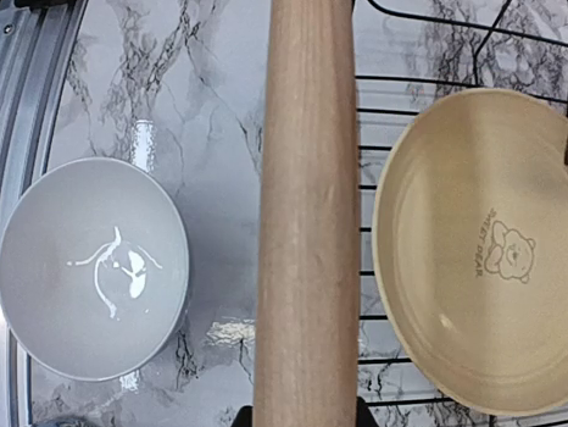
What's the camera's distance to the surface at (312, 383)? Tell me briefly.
From where the picture was taken, the surface at (312, 383) is about 6.2 centimetres away.
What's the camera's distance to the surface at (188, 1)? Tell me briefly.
From where the picture was taken, the surface at (188, 1) is about 31.3 centimetres away.
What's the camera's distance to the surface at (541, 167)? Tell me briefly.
From where the picture was taken, the surface at (541, 167) is about 25.6 centimetres away.
